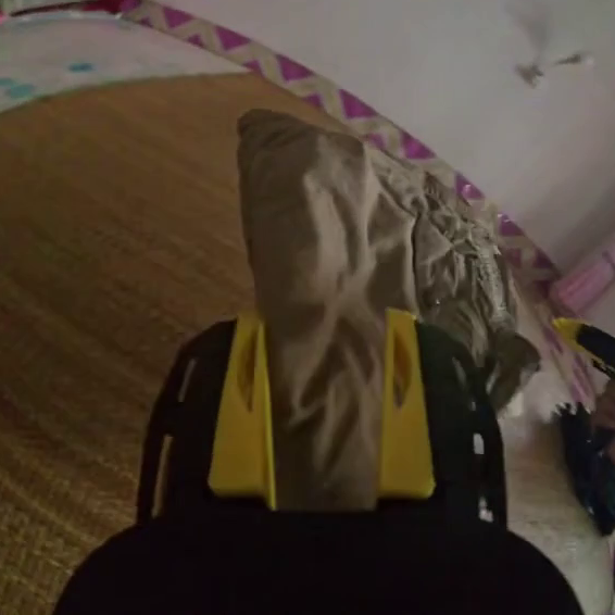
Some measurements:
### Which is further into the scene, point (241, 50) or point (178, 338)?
point (241, 50)

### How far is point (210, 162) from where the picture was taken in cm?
57.4 cm

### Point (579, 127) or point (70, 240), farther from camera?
point (579, 127)

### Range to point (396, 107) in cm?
137.0 cm

